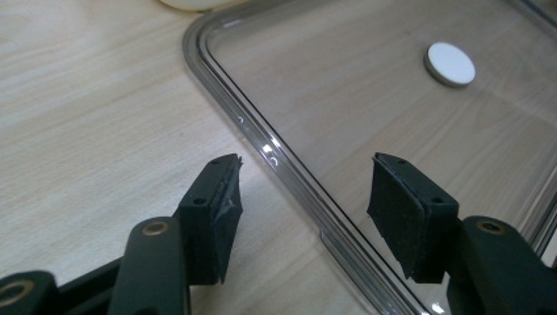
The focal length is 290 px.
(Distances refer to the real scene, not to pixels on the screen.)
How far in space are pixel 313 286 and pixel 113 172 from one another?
0.306ft

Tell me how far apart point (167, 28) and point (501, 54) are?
0.248 metres

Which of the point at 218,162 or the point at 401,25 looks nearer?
the point at 218,162

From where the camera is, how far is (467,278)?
2.45 inches

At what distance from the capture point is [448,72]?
185mm

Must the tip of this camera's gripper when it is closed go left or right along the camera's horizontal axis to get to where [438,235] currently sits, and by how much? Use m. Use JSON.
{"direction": "right", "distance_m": 0.028}

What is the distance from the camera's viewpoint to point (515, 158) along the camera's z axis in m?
0.177

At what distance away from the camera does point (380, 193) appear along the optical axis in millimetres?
90

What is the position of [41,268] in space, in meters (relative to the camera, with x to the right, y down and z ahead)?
(-0.081, 0.038, 0.096)

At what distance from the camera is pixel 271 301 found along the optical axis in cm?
10.9

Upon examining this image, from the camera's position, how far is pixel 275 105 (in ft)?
0.486

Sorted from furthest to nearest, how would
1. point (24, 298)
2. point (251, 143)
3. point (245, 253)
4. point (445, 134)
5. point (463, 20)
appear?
point (463, 20) → point (445, 134) → point (251, 143) → point (245, 253) → point (24, 298)

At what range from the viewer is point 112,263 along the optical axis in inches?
2.47

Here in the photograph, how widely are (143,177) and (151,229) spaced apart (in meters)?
0.059

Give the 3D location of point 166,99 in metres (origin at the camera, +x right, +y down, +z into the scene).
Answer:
(-0.052, -0.027, 0.134)

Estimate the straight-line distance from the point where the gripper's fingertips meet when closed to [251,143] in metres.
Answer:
0.035

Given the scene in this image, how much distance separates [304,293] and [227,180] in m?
0.061

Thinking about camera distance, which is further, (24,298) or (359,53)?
(359,53)

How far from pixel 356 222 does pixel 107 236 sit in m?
0.103

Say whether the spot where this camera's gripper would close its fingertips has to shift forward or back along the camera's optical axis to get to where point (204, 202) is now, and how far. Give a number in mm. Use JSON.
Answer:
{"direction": "back", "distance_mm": 42}

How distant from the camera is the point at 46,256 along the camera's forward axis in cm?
9.8

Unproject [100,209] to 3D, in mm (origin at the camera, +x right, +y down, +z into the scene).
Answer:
(-68, 20, 108)

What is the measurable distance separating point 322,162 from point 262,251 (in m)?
0.052

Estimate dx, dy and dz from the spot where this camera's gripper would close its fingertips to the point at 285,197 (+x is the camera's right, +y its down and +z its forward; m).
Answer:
(-0.007, 0.012, 0.016)

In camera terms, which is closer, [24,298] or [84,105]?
[24,298]

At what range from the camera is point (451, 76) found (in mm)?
184

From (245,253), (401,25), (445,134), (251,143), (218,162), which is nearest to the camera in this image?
(218,162)
